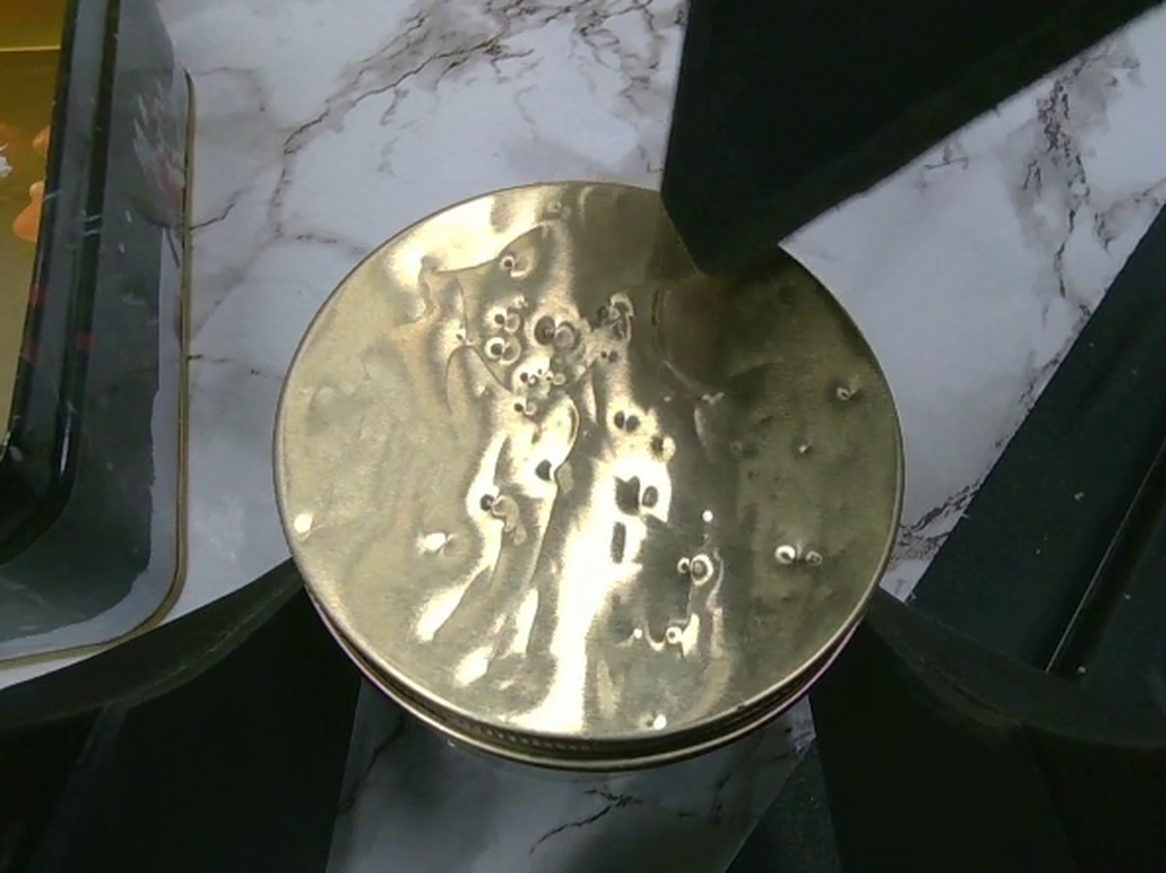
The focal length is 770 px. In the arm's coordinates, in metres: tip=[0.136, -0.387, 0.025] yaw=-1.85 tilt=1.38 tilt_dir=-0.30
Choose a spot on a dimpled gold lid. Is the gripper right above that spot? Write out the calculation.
Dimpled gold lid: at (591, 473)
Going straight down, the gripper lands at: (600, 569)
Offset right in the image ~ -0.005 m
Offset up in the image ~ -0.009 m, after correcting for the viewing angle (in raw pixels, the point is above the landing spot)
Image right, in the arm's axes = (cos(yaw), sin(yaw)) = (cos(-1.85), sin(-1.85)) = (-0.276, -0.961)
Image up, in the arm's axes = (-sin(yaw), cos(yaw)) = (0.961, -0.276)
Move = offset right * image right + offset up * image up = -0.005 * (-0.276, -0.961) + (-0.009) * (0.961, -0.276) = (-0.007, 0.007) m
Target = tip + move = (0.136, -0.387) + (-0.007, 0.007) = (0.129, -0.380) m
Length of the move = sqrt((-0.007)**2 + 0.007**2) = 0.010 m
Lined up (within 0.02 m)? 0.010 < 0.02, so yes
